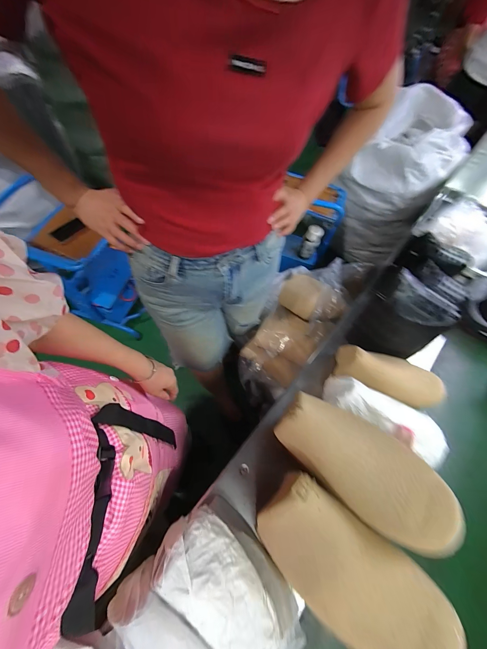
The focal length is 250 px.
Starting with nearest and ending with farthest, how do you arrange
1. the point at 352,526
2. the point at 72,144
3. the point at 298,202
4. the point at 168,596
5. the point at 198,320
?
1. the point at 352,526
2. the point at 168,596
3. the point at 298,202
4. the point at 198,320
5. the point at 72,144

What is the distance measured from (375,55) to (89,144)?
155.9 cm

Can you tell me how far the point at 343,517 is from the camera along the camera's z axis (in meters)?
0.301

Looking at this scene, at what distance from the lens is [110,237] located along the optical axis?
1.459 feet

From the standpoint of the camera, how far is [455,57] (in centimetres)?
175.1

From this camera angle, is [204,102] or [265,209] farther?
[265,209]

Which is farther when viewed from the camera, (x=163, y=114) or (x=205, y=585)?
(x=205, y=585)

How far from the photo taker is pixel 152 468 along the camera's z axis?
1.285 feet

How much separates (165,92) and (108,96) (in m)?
0.070

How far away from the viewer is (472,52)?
1221mm

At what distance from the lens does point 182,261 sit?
0.437 meters

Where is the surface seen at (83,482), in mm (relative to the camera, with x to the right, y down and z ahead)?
(-134, 132, 212)

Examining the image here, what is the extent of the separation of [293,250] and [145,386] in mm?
1106

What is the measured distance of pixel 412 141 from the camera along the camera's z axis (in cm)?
116.0

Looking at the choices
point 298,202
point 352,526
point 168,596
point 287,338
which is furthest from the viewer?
point 287,338

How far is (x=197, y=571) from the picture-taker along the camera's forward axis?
361 mm

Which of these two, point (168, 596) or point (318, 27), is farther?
point (168, 596)

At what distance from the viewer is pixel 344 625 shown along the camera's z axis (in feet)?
0.924

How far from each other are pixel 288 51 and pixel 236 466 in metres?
0.625

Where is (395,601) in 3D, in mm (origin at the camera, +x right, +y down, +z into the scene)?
(160, 293, 267)

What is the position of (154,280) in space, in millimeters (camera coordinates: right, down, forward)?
(-174, -85, 491)

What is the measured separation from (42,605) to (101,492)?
0.103 metres

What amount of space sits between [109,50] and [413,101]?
1.635 meters
